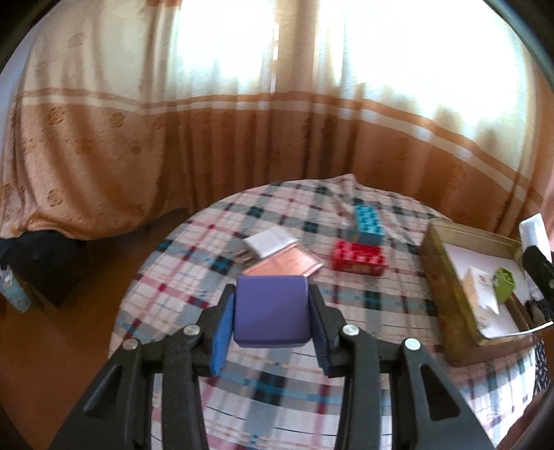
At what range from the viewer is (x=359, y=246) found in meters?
0.231

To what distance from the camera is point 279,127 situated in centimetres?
64.7

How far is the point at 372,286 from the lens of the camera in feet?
0.686

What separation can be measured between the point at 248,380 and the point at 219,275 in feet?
0.359

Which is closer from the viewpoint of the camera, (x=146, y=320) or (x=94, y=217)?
(x=146, y=320)

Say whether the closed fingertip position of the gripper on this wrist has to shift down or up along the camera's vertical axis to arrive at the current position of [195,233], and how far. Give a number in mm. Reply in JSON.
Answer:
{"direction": "up", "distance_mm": 39}

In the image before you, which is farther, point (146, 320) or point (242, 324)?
point (146, 320)

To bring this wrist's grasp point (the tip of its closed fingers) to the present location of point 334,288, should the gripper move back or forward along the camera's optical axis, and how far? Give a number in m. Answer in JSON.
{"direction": "forward", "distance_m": 0.077}

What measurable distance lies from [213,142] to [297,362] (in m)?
0.925

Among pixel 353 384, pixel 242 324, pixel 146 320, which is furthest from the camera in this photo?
pixel 146 320

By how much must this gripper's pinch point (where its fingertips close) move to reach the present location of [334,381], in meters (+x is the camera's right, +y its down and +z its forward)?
(0.050, 0.077, 0.000)

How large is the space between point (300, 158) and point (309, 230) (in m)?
0.458

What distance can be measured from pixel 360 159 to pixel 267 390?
0.602 meters

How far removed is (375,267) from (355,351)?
175mm

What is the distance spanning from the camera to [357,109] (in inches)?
19.29

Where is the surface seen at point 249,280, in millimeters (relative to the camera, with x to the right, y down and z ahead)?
(-12, 23, 111)

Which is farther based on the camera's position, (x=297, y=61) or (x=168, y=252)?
(x=297, y=61)

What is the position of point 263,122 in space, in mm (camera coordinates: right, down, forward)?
(-25, -406, 672)

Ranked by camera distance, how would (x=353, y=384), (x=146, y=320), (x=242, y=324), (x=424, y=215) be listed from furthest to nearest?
(x=424, y=215)
(x=146, y=320)
(x=242, y=324)
(x=353, y=384)

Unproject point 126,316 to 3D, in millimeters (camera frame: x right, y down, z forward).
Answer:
(-132, 72, 151)

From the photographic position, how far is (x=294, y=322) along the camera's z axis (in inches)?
3.72

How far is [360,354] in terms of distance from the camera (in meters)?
0.061

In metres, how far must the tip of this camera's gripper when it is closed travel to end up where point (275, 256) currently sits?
0.087

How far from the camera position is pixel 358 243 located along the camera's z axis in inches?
9.29

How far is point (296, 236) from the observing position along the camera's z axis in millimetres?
273

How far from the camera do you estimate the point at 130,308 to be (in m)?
0.158
